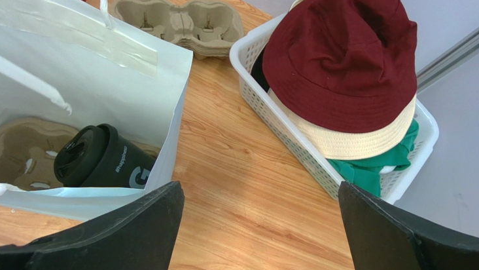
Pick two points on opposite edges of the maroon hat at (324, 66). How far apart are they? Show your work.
Actual size: about 22.0 cm
Opposite edges: (263, 66), (414, 66)
Apparent size = 414 - 263 = 151 px
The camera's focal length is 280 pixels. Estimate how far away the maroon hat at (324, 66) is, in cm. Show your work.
Distance = focal length * actual size / apparent size = 280 * 22.0 / 151 = 40.8 cm
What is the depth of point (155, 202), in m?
0.113
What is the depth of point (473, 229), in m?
0.404
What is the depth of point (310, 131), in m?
0.429
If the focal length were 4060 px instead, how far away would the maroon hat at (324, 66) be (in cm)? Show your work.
Distance = focal length * actual size / apparent size = 4060 * 22.0 / 151 = 591.5 cm
